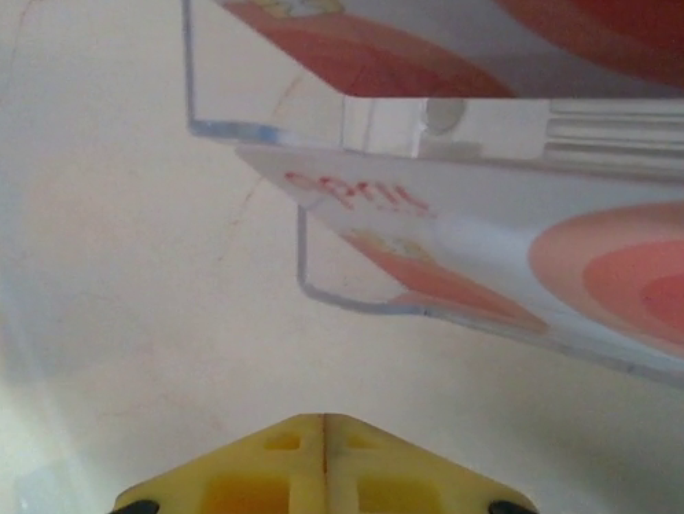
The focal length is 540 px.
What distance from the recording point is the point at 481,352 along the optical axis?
0.10m

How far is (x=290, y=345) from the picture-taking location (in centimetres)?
13.6

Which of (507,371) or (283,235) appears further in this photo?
(283,235)

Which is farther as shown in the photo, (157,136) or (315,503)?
(157,136)

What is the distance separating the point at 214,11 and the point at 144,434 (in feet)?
0.46

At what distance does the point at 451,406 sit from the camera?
0.11 metres

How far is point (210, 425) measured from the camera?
0.16 m

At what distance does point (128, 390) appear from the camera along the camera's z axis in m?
0.19

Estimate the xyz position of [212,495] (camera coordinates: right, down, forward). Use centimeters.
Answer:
(-1.7, 3.1, 6.9)

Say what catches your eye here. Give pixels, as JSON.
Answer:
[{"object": "cards", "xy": [622, 261]}]

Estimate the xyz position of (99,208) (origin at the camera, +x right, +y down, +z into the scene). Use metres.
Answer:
(-0.088, -0.018, 0.191)

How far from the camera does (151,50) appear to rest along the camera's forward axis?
0.16 m

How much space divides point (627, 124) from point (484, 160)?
22 mm

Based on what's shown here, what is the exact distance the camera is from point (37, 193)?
8.82 inches

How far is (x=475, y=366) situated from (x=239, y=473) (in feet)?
0.17

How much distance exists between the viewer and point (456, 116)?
0.324 feet

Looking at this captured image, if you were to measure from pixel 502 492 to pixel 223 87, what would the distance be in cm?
11.5

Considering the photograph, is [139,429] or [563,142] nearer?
[563,142]
